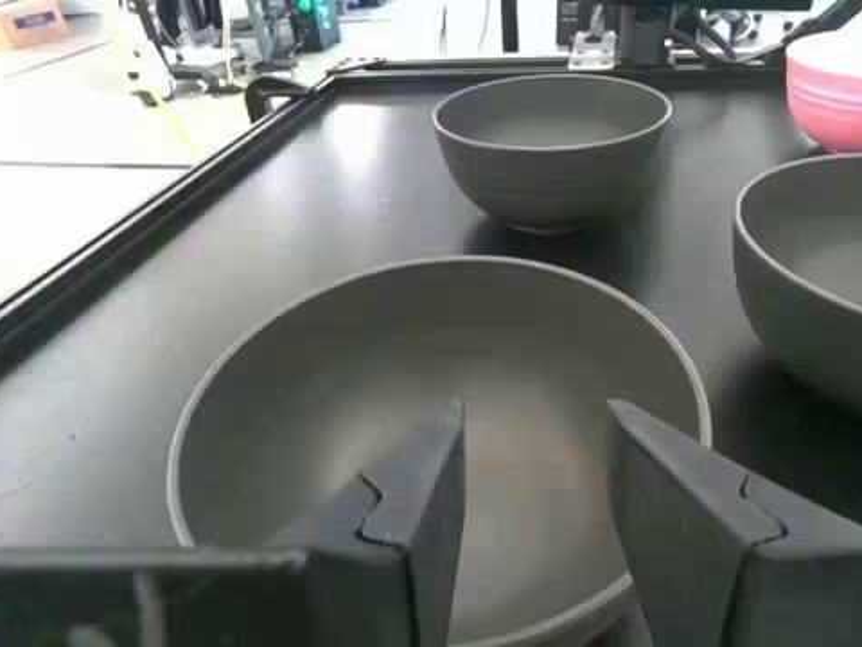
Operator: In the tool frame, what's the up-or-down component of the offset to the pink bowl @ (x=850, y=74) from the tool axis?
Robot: Up: 85 mm.
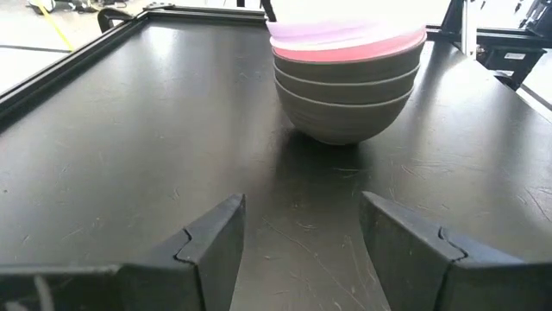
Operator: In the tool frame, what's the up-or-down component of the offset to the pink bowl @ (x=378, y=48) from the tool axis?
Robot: Up: 62 mm.
